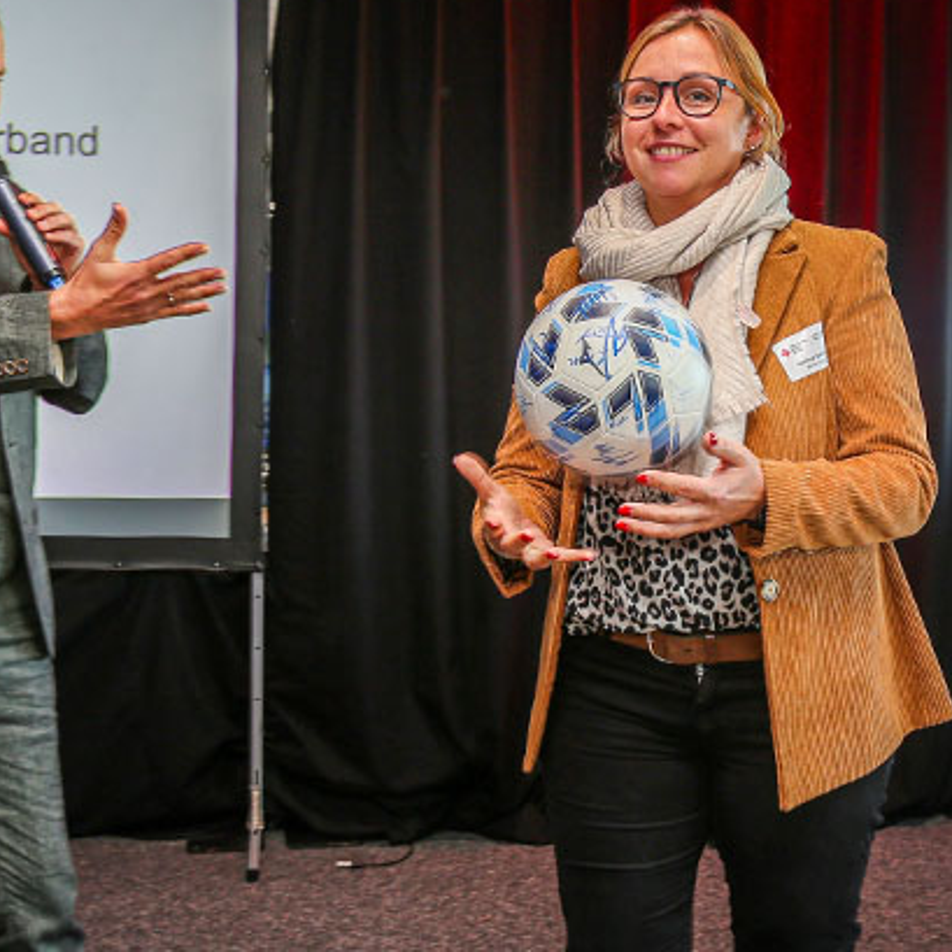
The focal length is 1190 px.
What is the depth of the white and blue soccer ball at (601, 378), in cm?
128.1
